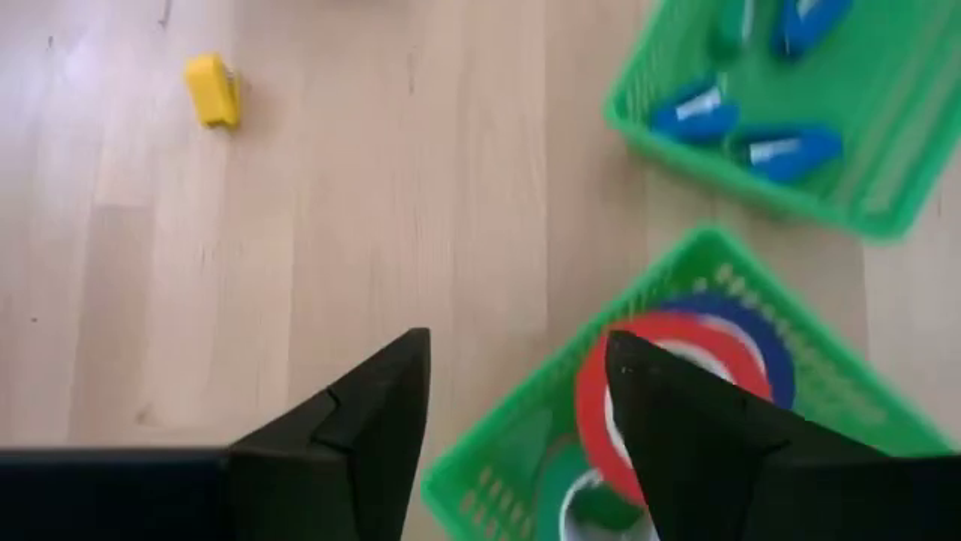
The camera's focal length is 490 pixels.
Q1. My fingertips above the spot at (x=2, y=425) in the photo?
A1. yes

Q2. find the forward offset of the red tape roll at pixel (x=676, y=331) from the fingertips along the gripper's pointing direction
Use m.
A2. about 0.046m

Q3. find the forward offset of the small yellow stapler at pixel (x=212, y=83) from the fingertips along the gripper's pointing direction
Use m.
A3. about 0.191m

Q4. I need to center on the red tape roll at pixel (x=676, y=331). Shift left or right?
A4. right

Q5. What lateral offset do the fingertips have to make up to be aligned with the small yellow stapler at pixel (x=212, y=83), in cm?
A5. 15.8cm to the left

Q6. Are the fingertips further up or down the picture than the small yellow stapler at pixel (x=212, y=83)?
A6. down

